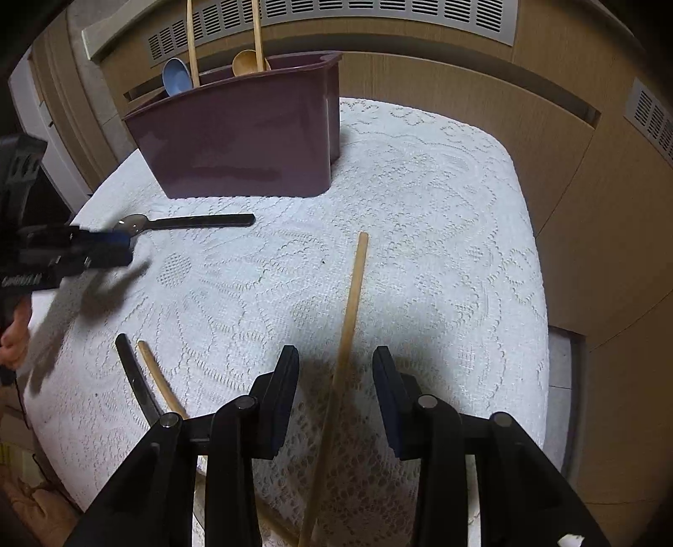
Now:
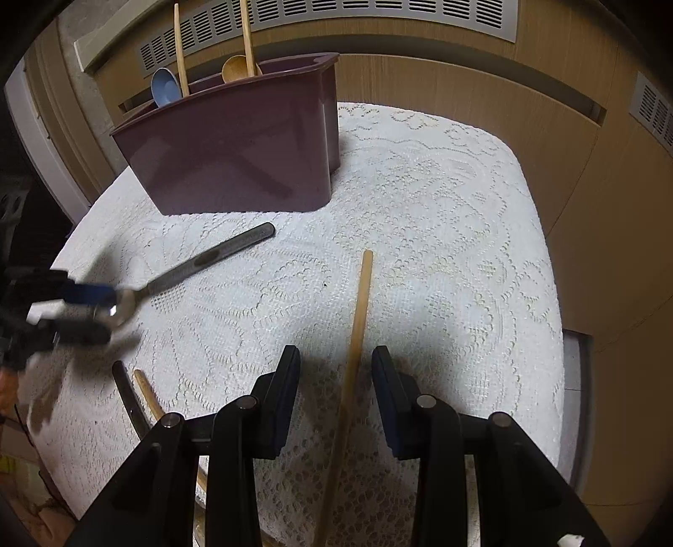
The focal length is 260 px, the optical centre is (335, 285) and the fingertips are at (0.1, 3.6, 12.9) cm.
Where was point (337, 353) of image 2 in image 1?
[333, 323]
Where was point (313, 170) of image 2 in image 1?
[316, 160]
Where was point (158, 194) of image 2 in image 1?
[165, 178]
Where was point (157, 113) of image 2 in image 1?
[169, 101]
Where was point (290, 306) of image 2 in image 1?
[291, 280]
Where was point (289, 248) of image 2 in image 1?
[290, 229]
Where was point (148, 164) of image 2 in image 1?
[157, 149]
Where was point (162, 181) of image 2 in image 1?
[170, 166]
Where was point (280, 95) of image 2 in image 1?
[287, 89]
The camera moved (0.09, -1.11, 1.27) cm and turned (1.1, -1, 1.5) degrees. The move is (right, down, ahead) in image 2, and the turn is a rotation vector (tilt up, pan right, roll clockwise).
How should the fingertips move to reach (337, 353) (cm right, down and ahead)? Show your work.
Same point in image 1: (333, 323)
Lens distortion: small
Corrected for the turn = (333, 323) rotated by (-1.1, 1, -1.5) degrees = (339, 328)
Shift in y = 328 − 353 = -25 px
Pixels from centre = 328 − 285 = 43 px
Depth = (focal length × move down − pixels from centre × move ahead) / shift = (260 × (-1.11) − 43 × 1.27) / (-25) = (-288.6 − 54.61) / (-25) = -343.21 / (-25) = 13.7 cm
Right of the camera = (x − centre x) × depth / focal length = (337 − 335) × 13.7 / 260 = 0.1 cm
Down from the camera = (y − centre y) × depth / focal length = (353 − 285) × 13.7 / 260 = 3.6 cm
Offset = (right, down, depth) − fingertips = (0.1, 3.6, 13.7) − (0.1, 3.6, 12.9) = (0.0, 0.0, 0.8) cm
Is that point where the fingertips would close? maybe
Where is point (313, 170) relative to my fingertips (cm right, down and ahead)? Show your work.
Same point in image 1: (316, 160)
Lens distortion: small
Corrected for the turn = (316, 160) rotated by (-1.1, 1, -1.5) degrees = (318, 167)
Shift in x = 318 − 313 = 5 px, too small to triangulate
Depth by eye ≈ 15.9 cm
Right of the camera ≈ -1.4 cm
Down from the camera ≈ -7.6 cm
Offset = (right, down, depth) − fingertips = (-1.4, -7.6, 15.9) − (0.1, 3.6, 12.9) = (-1.5, -11.2, 3.0) cm
Is that point where the fingertips would close? no
